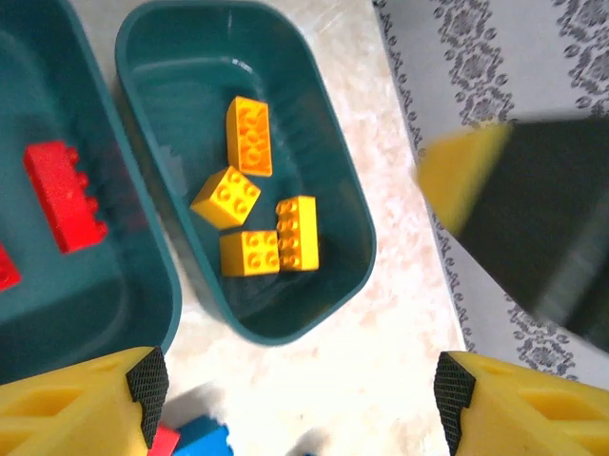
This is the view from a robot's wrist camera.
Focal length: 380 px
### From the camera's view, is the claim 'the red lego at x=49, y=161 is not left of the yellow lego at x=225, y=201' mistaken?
Yes.

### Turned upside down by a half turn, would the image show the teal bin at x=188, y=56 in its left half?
No.

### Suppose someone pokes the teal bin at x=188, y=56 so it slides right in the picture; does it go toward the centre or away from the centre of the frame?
Toward the centre.

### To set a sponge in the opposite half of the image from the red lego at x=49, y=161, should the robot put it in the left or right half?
Right.

